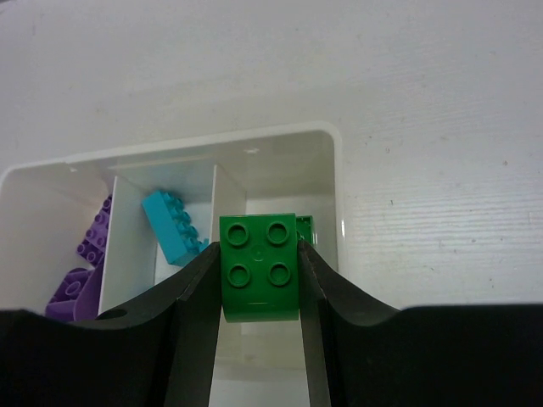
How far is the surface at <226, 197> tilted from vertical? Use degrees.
1
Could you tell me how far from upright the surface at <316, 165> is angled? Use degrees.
5
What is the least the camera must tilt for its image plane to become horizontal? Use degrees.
22
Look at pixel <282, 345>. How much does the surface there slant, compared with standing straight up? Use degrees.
81
